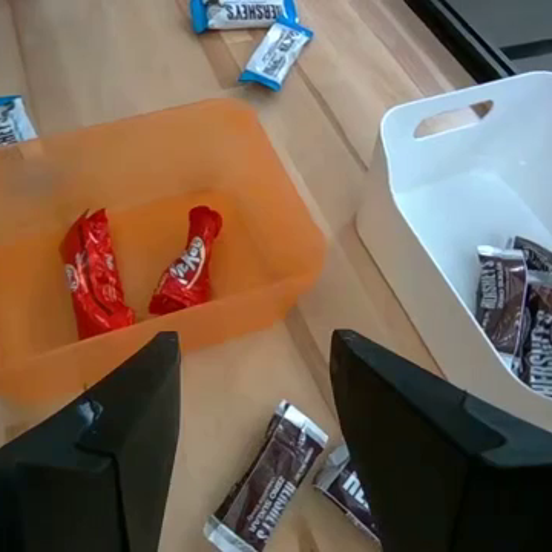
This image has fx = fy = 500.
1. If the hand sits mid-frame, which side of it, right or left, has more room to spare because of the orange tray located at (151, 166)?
right
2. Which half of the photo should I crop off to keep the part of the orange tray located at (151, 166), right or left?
right
